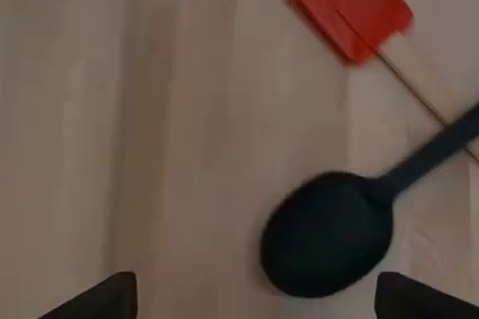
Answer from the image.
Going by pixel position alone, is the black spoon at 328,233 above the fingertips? Yes.
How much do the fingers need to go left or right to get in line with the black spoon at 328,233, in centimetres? 5.8 cm right.
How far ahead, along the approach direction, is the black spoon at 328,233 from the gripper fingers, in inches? 6.2 in.
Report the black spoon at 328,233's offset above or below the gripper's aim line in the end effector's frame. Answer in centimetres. 4.6 cm down.
